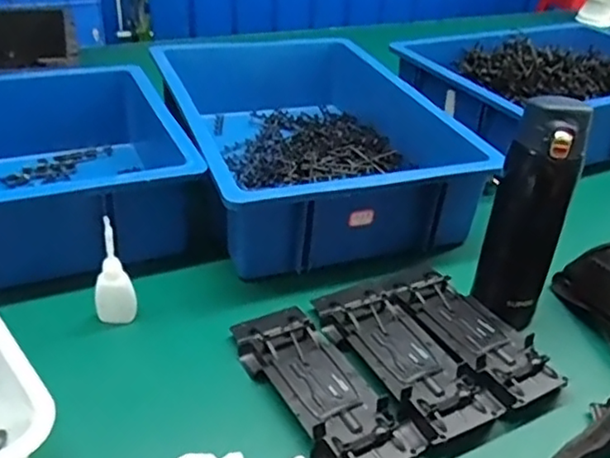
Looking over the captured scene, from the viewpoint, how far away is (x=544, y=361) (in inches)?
21.28

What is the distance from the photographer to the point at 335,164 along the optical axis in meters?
0.774

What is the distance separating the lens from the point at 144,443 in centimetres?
55.0

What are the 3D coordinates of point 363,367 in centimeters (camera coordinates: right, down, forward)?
(5.0, 11.8, 53.9)

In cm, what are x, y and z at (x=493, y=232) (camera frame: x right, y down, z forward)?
(18.6, 0.4, 62.4)

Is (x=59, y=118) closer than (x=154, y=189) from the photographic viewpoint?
No

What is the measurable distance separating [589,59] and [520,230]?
20.89 inches

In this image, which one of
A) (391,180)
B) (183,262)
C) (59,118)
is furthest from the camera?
(59,118)

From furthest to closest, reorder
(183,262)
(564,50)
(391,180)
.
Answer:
(564,50)
(183,262)
(391,180)

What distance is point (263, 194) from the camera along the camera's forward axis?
0.586m

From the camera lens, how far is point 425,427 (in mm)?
497

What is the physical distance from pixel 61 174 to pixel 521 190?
21.32 inches

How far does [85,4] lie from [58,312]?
5.848 feet

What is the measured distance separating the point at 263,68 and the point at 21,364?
656 mm

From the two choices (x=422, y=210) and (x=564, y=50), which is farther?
(x=564, y=50)

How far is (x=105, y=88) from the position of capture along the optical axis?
0.819 meters

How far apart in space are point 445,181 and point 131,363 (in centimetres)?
35.5

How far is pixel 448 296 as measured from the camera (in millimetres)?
622

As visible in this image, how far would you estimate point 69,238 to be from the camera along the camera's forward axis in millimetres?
582

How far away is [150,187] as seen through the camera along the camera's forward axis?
60.2 cm

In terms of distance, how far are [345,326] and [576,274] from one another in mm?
258

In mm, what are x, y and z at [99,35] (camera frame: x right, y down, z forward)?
(-691, -650, 2134)

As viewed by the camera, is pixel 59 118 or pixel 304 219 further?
pixel 59 118
